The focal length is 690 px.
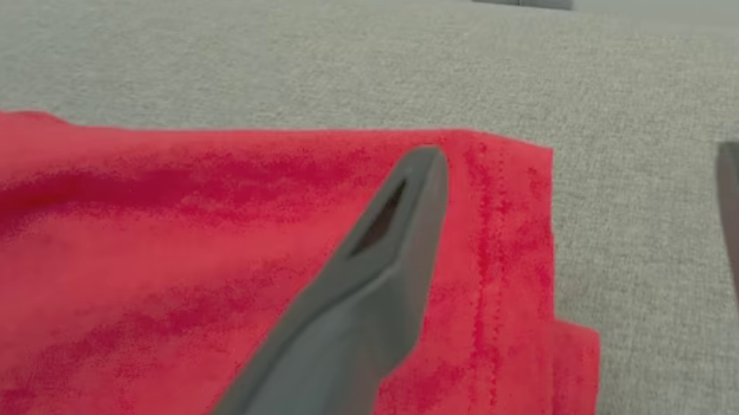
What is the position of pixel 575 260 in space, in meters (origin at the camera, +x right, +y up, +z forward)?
(0.066, -0.018, 0.216)

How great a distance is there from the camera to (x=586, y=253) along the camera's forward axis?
217 mm

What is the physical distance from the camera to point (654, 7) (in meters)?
0.616

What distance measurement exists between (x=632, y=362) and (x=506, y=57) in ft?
0.580

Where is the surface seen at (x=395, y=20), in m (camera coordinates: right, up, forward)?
(0.013, 0.102, 0.375)

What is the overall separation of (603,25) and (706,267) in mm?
177

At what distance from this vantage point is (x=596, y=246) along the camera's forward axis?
0.218 meters

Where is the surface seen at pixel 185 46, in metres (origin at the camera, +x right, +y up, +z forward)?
(-0.089, 0.082, 0.369)

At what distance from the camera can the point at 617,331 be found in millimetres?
194

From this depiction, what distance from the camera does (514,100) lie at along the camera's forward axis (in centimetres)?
28.7

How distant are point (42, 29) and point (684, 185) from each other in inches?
13.67

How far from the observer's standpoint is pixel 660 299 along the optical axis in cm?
19.9

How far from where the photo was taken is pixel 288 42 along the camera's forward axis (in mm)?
362

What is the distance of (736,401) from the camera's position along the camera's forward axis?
0.567ft

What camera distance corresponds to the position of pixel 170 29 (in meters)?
0.390
